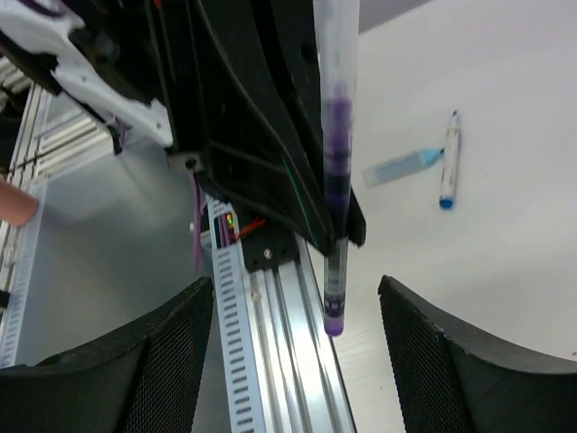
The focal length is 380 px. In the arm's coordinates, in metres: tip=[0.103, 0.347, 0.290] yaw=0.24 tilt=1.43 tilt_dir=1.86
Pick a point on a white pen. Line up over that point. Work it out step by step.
White pen: at (452, 140)
Where the gripper would land: (318, 313)
Offset right in the picture ≈ 0.115 m
Offset up in the picture ≈ 0.275 m
Picture right, in the arm's axes = (cos(yaw), sin(yaw)) = (cos(0.24), sin(0.24)) = (0.971, 0.238)
Picture up, in the arm's axes = (-sin(yaw), cos(yaw)) = (-0.238, 0.971)
Move = offset right * picture right + offset up * picture up = 0.115 * (0.971, 0.238) + 0.275 * (-0.238, 0.971) = (0.046, 0.294) m
Goal = tip + move = (0.103, 0.347) + (0.046, 0.294) = (0.149, 0.641) m
Length of the move = sqrt(0.046^2 + 0.294^2) = 0.298 m
Already lined up (within 0.02 m)? 0.298 >= 0.02, so no
